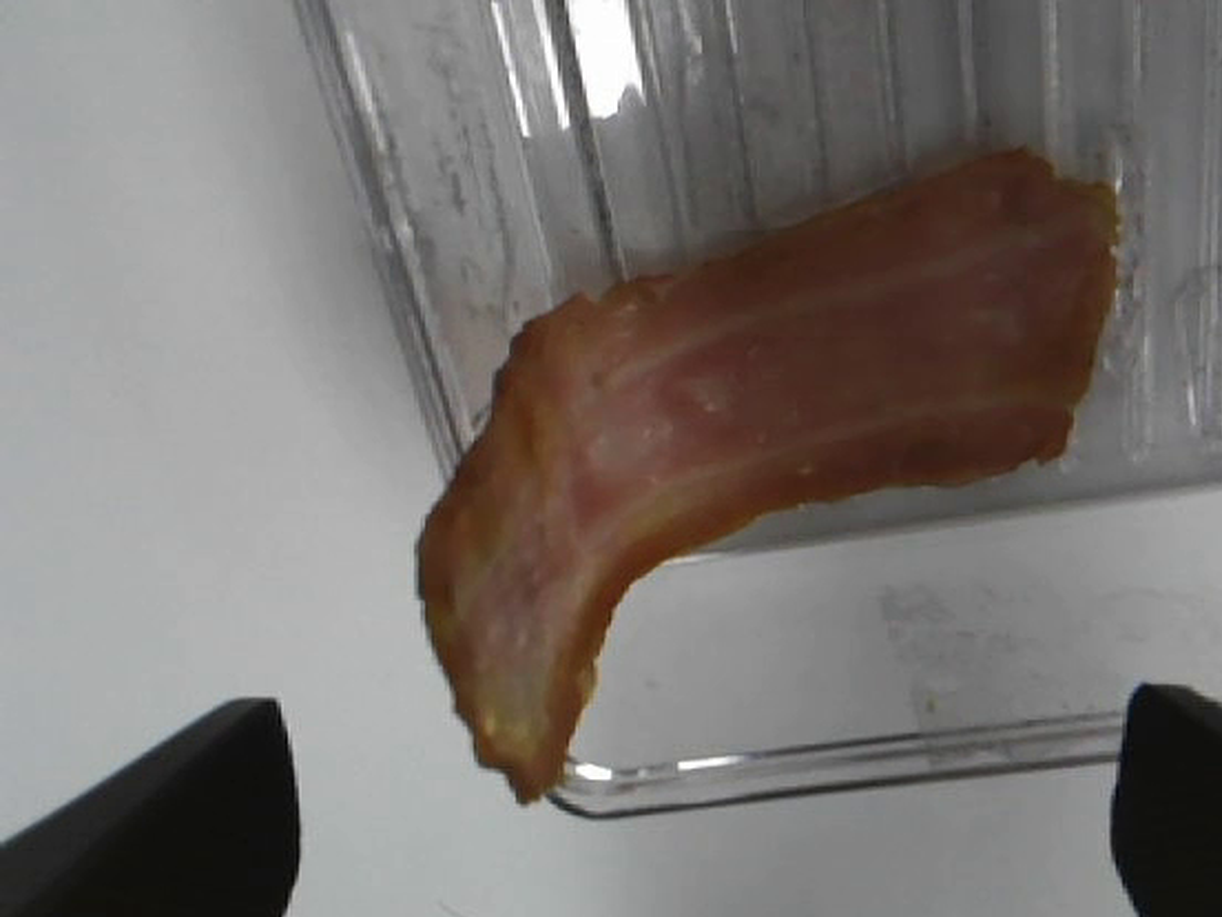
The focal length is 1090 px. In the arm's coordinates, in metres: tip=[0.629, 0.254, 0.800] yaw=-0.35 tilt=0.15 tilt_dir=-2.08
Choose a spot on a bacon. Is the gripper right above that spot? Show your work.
Bacon: at (775, 424)
Going straight down, the gripper lands at: (708, 508)
Gap right in the image ≈ 0.010 m
Gap up in the image ≈ 0.013 m
Image right, in the arm's axes = (cos(yaw), sin(yaw)) = (cos(-0.35), sin(-0.35)) = (0.939, -0.343)
Image up, in the arm's axes = (-sin(yaw), cos(yaw)) = (0.343, 0.939)
Move = gap right * image right + gap up * image up = 0.010 * (0.939, -0.343) + 0.013 * (0.343, 0.939) = (0.014, 0.009) m
New position = tip + move = (0.629, 0.254) + (0.014, 0.009) = (0.643, 0.263) m
Length of the move = sqrt(0.014^2 + 0.009^2) = 0.017 m
Lined up (within 0.02 m)? 0.017 < 0.02, so yes
